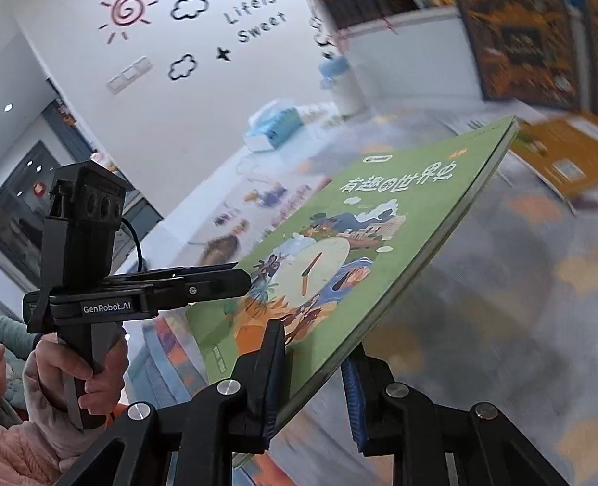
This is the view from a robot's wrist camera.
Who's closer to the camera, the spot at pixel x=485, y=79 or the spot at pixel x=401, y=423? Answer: the spot at pixel x=401, y=423
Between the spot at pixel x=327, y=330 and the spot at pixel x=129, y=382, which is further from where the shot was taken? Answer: the spot at pixel x=129, y=382
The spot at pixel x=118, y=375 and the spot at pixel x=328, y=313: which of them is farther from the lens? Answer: the spot at pixel x=118, y=375
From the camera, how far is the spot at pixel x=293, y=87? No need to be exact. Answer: about 1.79 m
